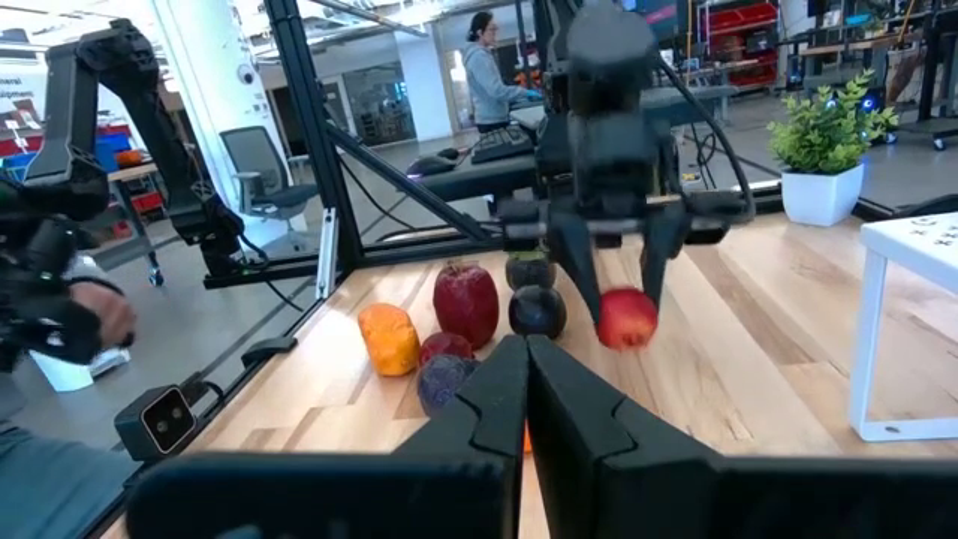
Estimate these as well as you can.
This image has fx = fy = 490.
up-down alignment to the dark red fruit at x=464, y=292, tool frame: down 11.9 cm
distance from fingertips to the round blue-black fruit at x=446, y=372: 26.7 cm
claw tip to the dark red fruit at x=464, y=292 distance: 34.7 cm
